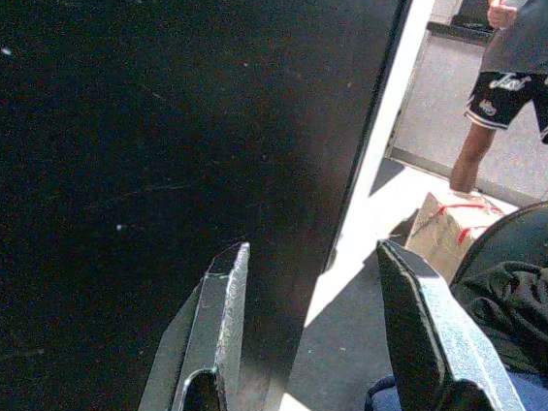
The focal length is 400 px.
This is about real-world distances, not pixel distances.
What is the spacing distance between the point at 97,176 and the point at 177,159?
0.145 ft

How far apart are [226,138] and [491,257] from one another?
0.404 m

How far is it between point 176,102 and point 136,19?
0.040 meters

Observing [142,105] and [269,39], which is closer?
[142,105]

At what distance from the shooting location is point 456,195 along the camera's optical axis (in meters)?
1.122

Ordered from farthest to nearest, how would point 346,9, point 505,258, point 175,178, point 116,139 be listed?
point 505,258 → point 346,9 → point 175,178 → point 116,139

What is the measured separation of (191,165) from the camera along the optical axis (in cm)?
20.4

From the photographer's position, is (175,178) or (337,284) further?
(337,284)

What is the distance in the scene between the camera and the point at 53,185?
14.3 cm

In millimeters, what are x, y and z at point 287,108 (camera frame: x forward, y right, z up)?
(264, 9, 65)

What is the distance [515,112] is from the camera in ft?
3.915

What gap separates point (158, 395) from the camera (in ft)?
0.215

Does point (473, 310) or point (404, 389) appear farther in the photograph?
point (473, 310)

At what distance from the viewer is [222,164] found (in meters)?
0.228

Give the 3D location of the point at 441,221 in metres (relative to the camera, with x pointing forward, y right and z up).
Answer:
(1.062, 0.446, -0.043)

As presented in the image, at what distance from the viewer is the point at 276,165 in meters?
0.285

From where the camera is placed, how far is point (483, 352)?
71mm

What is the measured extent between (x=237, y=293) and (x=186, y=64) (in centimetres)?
12.1

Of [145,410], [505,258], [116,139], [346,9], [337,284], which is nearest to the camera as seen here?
[145,410]

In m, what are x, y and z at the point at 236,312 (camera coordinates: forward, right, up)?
(0.087, -0.008, -0.024)

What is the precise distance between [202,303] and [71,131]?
3.75 inches

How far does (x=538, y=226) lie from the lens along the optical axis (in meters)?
0.461

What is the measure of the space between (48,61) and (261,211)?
18.9cm
